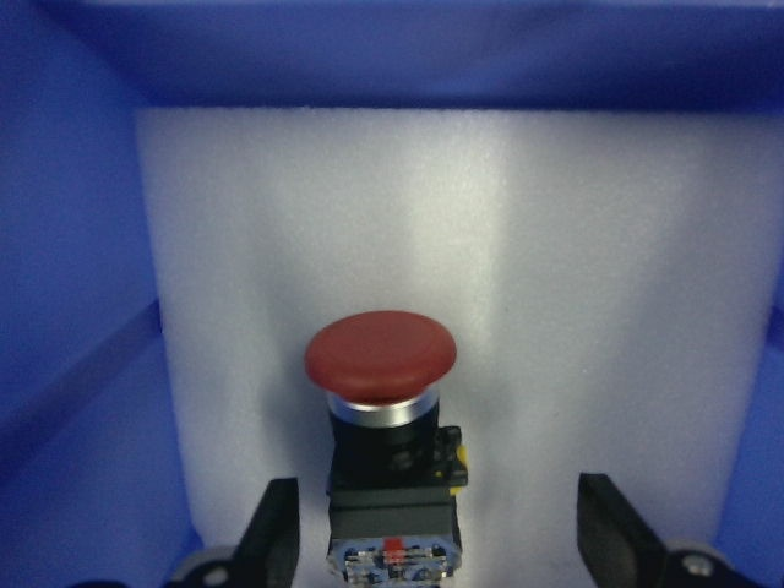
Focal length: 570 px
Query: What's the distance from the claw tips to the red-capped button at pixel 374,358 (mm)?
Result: approx. 48 mm
